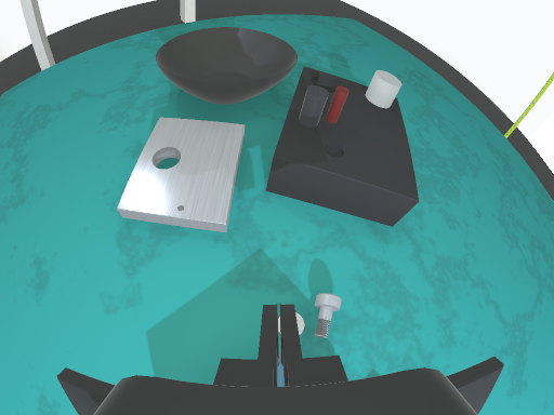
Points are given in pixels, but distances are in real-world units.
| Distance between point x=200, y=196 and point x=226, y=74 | 22.4 centimeters |
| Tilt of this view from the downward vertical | 33° |
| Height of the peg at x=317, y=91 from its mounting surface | 3.4 centimeters |
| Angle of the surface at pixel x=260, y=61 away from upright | 42° |
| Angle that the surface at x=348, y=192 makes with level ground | 90° |
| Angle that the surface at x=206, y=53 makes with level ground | 49° |
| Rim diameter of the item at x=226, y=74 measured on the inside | 17.2 centimeters |
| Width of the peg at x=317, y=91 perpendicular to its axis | 1.9 centimeters |
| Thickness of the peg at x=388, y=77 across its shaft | 3.4 centimeters |
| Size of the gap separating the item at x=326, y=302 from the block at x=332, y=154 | 8.4 centimeters |
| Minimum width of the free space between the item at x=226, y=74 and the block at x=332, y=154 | 1.2 centimeters |
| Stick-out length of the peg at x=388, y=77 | 3.3 centimeters |
